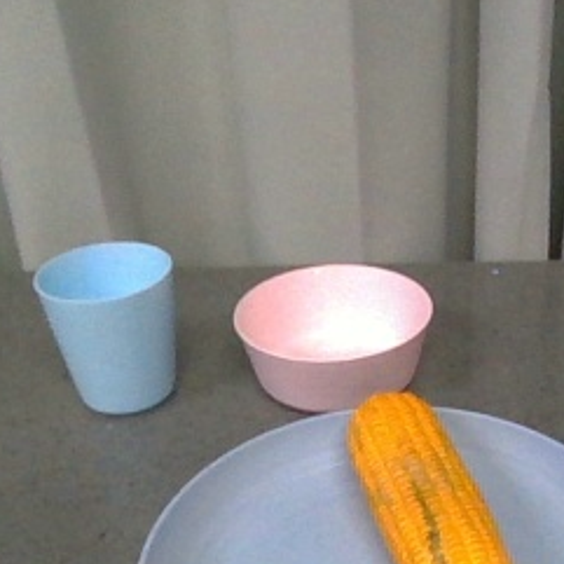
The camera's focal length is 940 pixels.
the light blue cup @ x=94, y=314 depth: 50cm
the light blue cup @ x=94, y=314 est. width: 7cm
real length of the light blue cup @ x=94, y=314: 10cm
